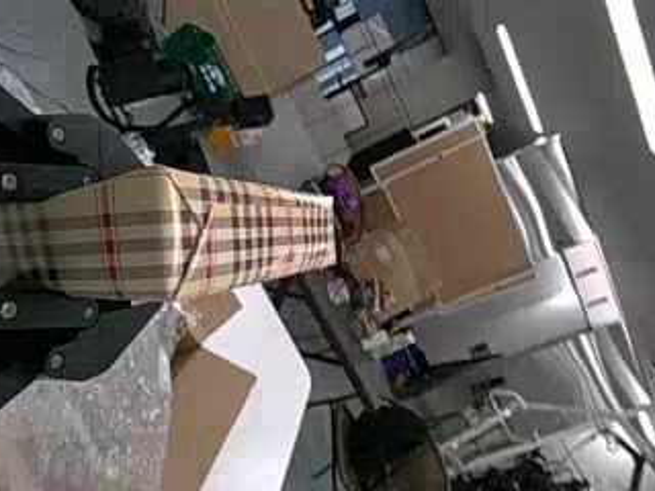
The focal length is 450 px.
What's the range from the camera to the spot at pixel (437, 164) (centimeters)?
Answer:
342.8
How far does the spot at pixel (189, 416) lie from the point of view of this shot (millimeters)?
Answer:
418
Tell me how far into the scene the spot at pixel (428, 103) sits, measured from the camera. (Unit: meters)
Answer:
6.156
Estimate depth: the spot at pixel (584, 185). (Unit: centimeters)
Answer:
422.6
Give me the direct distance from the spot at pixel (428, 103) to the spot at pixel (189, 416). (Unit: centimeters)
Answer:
632.1
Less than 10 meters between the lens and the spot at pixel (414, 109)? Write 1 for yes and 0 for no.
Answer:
1
